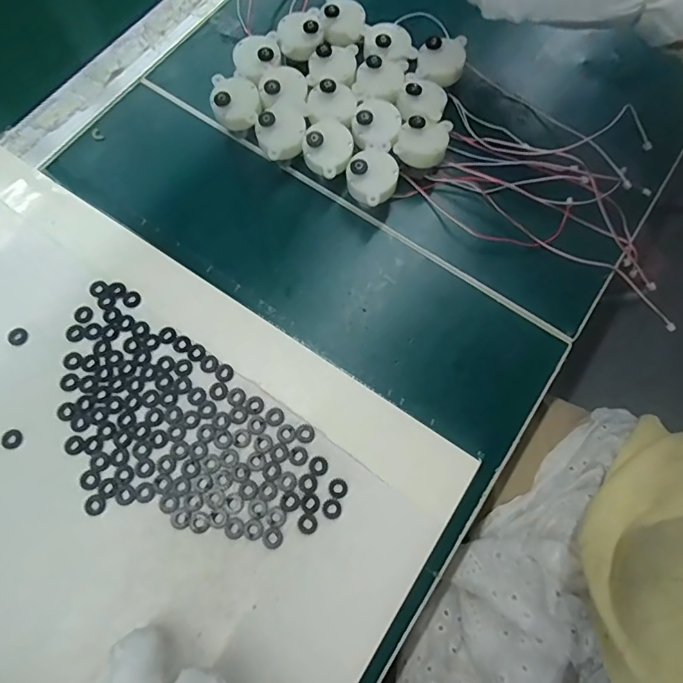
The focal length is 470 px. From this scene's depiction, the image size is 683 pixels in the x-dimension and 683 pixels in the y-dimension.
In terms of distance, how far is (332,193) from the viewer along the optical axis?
1.049 feet

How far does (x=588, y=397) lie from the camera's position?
42.43 inches

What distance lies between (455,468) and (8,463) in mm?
246

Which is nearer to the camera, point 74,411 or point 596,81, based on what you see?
point 74,411

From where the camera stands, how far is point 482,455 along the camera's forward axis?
0.876ft

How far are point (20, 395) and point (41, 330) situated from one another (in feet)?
0.13

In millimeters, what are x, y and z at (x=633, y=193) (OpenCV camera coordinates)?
(192, -97, 312)

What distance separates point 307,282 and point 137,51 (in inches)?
8.93

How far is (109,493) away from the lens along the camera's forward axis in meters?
0.26

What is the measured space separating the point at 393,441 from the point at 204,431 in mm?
106

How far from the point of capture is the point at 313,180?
1.058 feet

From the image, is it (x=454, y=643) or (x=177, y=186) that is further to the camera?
(x=454, y=643)

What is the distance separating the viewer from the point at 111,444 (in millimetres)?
263

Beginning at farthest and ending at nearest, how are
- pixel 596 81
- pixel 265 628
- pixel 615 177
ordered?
pixel 596 81, pixel 615 177, pixel 265 628

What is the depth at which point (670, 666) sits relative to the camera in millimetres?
202

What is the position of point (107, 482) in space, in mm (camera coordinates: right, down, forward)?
(-126, 76, 257)

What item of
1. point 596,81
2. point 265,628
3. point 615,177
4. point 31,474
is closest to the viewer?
point 265,628

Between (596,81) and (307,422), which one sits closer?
(307,422)

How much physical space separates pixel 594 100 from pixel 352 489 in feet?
1.14

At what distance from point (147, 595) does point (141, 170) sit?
26.2cm

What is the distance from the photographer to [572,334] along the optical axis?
0.29m

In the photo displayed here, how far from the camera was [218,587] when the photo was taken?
243mm

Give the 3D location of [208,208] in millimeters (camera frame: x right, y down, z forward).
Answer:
(-88, -88, 315)
